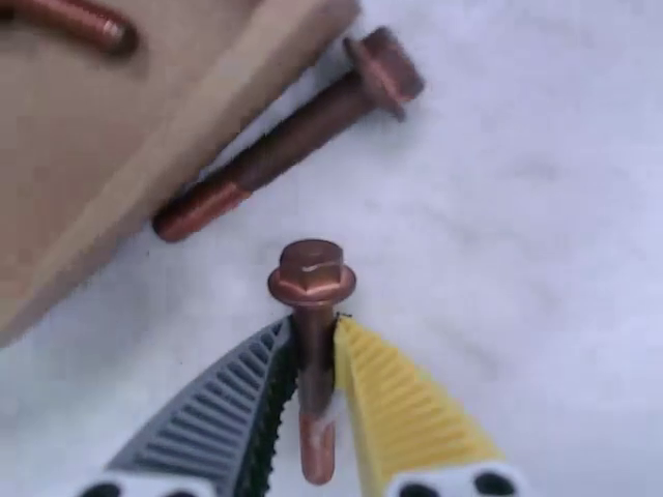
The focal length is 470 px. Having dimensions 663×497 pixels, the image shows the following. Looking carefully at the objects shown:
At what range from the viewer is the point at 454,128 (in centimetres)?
12.1

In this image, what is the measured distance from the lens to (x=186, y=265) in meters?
0.142

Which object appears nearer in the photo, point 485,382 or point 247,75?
point 247,75

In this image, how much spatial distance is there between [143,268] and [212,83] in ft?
0.254

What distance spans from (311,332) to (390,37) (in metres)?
0.072

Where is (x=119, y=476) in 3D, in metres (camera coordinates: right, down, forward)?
(-0.034, 0.037, 0.076)

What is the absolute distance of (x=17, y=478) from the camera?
182 mm

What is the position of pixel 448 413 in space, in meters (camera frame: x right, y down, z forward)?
(0.022, 0.032, 0.090)

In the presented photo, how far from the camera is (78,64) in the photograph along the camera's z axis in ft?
0.410

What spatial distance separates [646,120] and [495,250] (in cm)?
4.7

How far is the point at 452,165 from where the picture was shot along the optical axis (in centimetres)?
12.4

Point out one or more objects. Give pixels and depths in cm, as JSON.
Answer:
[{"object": "spare bolt", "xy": [300, 130], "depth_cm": 12.0}]

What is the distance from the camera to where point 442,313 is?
14.0cm

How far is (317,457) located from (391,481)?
0.225ft

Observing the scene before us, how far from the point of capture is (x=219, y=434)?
86 mm

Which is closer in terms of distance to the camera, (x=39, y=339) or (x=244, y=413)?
(x=244, y=413)

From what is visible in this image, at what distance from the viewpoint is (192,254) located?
0.141 metres

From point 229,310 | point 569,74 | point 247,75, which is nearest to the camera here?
point 247,75
